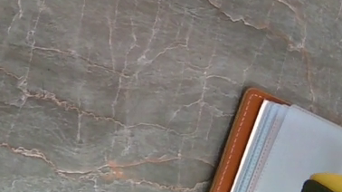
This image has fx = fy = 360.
The left/right displacement of the holder @ column 272, row 184 relative to the tool tip is 8 cm right.
The holder @ column 272, row 184 has a depth from the camera of 19 cm.
